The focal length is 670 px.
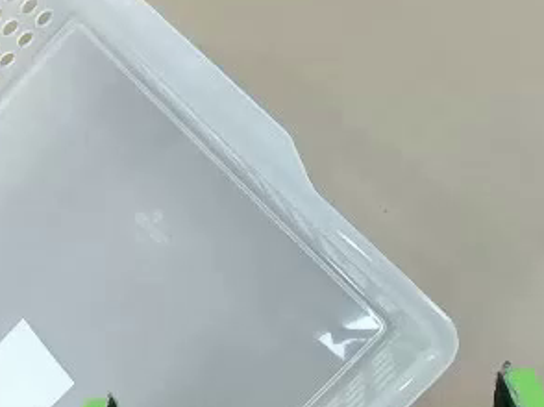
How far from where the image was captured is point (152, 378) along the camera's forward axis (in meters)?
0.249

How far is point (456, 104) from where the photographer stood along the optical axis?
240 mm

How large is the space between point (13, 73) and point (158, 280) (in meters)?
0.111

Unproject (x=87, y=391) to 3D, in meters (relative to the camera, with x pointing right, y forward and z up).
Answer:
(-0.073, 0.253, -0.075)

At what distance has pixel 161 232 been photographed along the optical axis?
0.835ft

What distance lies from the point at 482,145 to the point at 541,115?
0.026m

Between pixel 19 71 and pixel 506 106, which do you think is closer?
pixel 506 106

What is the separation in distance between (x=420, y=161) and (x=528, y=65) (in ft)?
0.184

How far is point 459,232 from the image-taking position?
23.5cm

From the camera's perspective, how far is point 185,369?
0.809 feet

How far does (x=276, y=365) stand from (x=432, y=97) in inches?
4.51

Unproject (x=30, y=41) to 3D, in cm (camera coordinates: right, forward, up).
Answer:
(-10.3, 26.7, 6.8)

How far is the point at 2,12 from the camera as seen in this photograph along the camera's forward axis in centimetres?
24.3

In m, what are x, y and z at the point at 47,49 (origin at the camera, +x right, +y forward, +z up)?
(-0.097, 0.273, 0.066)

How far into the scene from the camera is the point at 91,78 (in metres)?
0.267

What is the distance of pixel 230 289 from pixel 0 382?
108 mm

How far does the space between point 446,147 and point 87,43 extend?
5.99 inches

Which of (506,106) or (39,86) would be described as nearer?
(506,106)

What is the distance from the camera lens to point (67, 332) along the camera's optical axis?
0.257 metres

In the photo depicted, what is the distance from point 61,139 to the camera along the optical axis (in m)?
0.267
